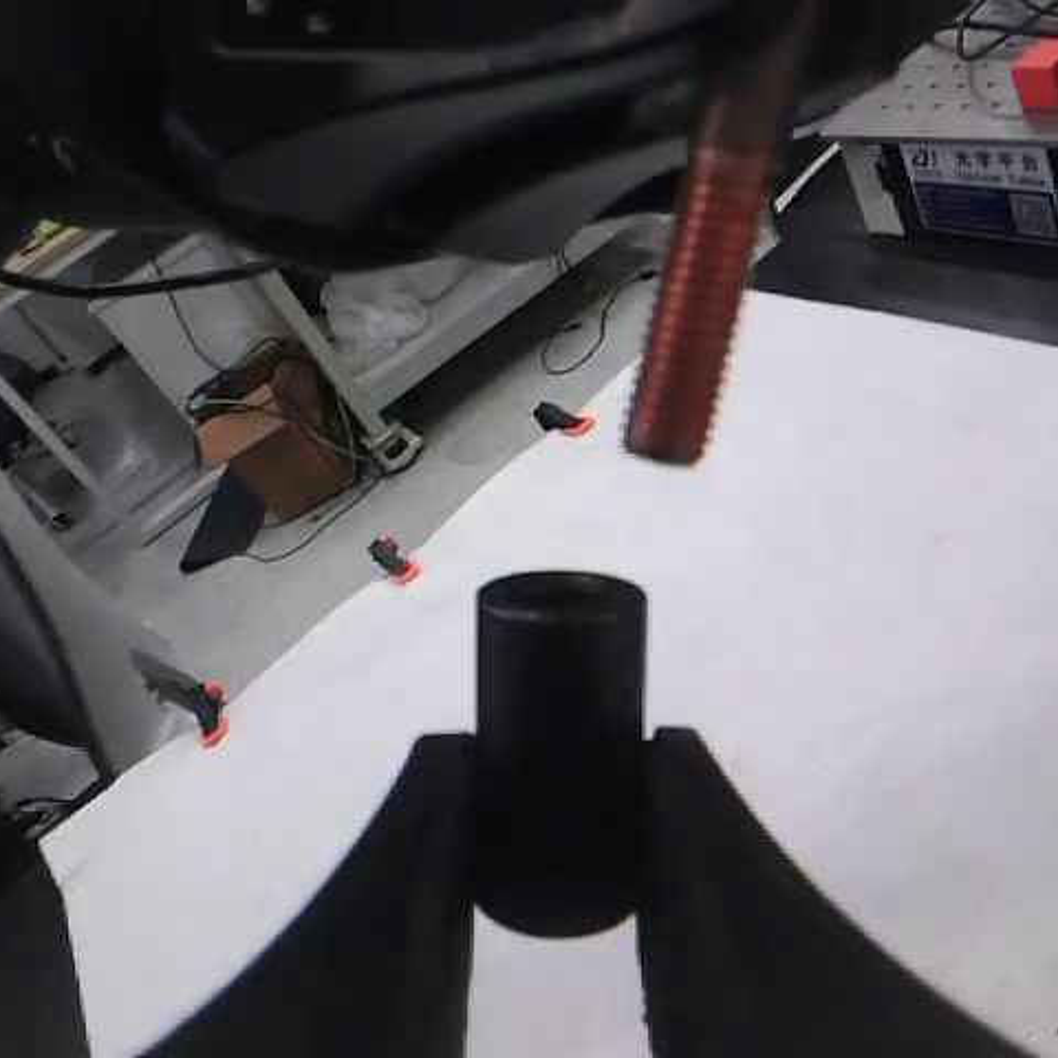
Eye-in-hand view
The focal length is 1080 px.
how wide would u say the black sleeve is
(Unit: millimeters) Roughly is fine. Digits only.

17

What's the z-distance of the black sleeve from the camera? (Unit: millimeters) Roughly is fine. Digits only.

107

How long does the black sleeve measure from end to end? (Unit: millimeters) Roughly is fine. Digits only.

37

